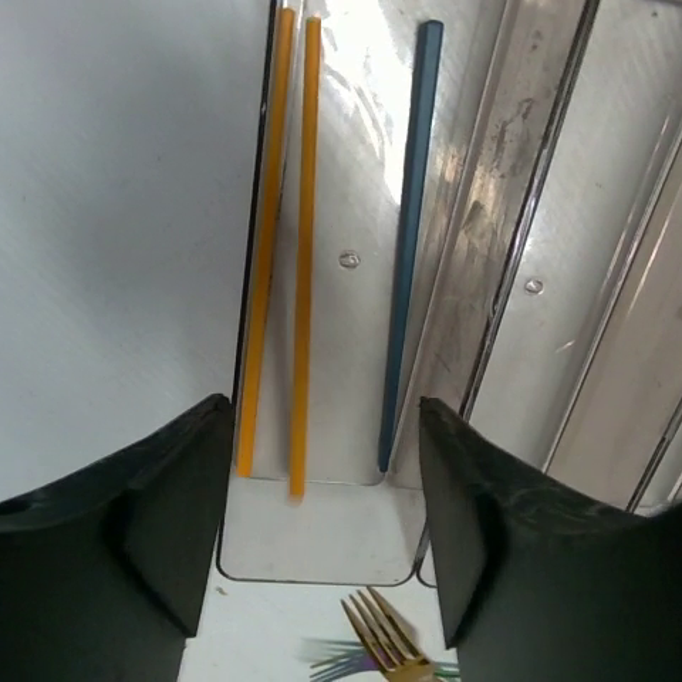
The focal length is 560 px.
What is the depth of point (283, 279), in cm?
22.3
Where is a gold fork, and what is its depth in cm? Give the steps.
Position in the image: (378, 625)
Endpoints: (369, 653), (407, 627)
Apparent size = sqrt((407 - 369)^2 + (653 - 627)^2) = 46 px
Actual size ≈ 2.5 cm
Depth = focal length * actual size / apparent size = 560 * 2.5 / 46 = 30.4 cm
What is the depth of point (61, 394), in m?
0.24
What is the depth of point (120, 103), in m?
0.19
